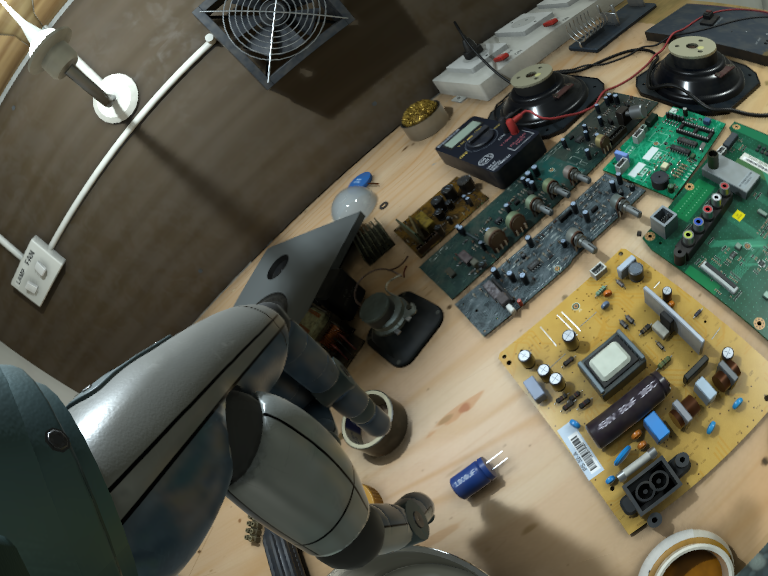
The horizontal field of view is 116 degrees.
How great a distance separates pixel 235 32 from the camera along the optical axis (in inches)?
15.63

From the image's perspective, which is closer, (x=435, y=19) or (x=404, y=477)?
(x=404, y=477)

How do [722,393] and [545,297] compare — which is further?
[545,297]

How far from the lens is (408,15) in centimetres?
52.5

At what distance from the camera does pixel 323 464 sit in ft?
0.260

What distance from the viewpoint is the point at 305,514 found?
0.075m

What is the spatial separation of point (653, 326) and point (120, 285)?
764 millimetres

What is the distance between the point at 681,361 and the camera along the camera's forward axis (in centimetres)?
17.2

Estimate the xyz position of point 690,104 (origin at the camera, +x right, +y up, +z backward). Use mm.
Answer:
(303, 181, -257)

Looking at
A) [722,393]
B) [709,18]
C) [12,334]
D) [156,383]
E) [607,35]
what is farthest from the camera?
[12,334]

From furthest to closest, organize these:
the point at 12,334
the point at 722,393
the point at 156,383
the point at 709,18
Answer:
1. the point at 12,334
2. the point at 709,18
3. the point at 722,393
4. the point at 156,383

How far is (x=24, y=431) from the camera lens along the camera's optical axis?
0.029 metres

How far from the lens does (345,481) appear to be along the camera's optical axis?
83mm

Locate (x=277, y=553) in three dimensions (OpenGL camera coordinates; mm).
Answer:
(-81, -203, -232)

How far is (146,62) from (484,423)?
63.9 centimetres

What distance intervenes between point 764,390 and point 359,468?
0.283 metres

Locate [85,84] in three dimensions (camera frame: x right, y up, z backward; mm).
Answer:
(-236, 161, -203)

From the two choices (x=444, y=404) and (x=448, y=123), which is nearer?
(x=444, y=404)

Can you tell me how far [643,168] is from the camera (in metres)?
0.261

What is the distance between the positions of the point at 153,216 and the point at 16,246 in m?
0.303

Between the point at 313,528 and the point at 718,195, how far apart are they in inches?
11.83

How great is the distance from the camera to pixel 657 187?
0.787 ft

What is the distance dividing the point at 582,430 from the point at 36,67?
1.487 ft
